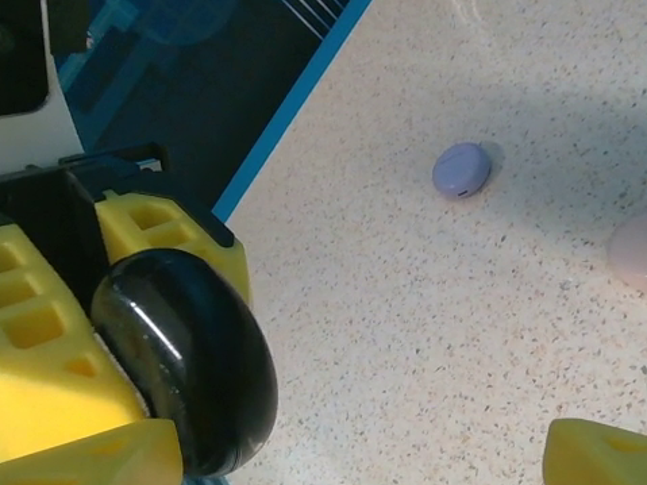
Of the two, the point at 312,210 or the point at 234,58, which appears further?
the point at 234,58

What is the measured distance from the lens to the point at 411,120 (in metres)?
0.529

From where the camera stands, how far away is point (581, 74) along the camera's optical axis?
0.407 meters

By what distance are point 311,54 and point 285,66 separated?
0.045m

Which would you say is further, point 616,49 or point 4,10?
point 616,49

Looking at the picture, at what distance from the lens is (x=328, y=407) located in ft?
1.404

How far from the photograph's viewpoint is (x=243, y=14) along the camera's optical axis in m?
0.711

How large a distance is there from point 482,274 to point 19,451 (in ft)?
1.082

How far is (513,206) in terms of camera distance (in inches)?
15.52

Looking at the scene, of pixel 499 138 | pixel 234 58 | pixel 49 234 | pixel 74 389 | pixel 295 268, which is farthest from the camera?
pixel 234 58

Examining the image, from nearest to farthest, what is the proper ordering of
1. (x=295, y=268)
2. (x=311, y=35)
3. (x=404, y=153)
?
1. (x=404, y=153)
2. (x=295, y=268)
3. (x=311, y=35)

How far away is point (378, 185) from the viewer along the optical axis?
1.698 feet

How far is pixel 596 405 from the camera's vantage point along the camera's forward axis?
11.38 inches

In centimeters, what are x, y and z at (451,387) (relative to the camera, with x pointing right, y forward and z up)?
(8.9, 35.9, -10.0)

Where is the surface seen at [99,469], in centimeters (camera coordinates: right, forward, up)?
(-3.1, 7.3, -3.1)

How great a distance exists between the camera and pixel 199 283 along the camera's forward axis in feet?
0.330

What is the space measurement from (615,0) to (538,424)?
0.344m

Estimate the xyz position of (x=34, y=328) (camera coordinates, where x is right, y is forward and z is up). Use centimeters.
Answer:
(-6.0, 11.2, -1.8)

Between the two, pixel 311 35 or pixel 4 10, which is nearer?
pixel 4 10

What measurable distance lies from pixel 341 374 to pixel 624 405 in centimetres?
21.8

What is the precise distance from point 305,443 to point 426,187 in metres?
0.242

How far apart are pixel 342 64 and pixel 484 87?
0.254m

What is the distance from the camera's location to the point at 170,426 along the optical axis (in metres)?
0.092
